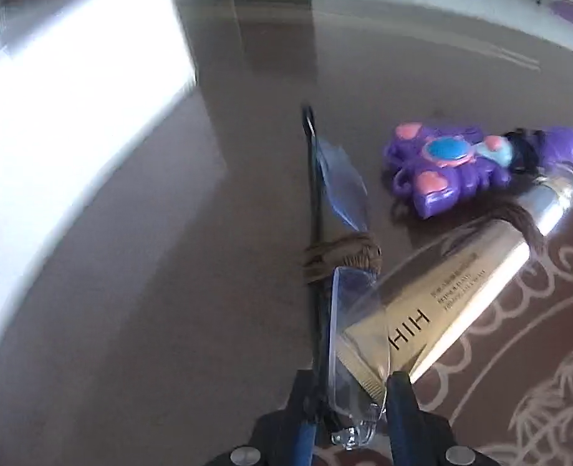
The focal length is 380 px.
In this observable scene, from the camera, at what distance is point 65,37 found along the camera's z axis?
0.159 meters

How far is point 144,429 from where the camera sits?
135 millimetres

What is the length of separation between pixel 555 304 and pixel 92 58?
26.5 cm

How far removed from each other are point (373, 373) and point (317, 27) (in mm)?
305

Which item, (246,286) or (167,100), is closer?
(246,286)

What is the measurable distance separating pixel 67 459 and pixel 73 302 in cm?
7.9

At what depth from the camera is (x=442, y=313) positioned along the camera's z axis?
4.76 inches

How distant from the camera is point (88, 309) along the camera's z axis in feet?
0.570

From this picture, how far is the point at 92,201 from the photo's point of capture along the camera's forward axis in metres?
0.221

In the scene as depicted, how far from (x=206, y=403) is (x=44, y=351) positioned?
0.100 m

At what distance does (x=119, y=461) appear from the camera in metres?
0.128

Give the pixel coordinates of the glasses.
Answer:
(342,306)

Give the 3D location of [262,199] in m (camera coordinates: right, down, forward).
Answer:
(-0.012, -0.017, 0.192)

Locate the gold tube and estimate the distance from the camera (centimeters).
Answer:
[458, 286], 12.6 centimeters

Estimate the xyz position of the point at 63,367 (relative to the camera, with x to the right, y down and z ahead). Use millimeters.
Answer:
(-112, 60, 157)

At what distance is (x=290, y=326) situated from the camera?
0.151 m

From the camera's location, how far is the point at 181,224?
193 mm

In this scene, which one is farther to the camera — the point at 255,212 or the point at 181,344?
the point at 255,212

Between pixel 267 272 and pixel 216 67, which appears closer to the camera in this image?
pixel 267 272
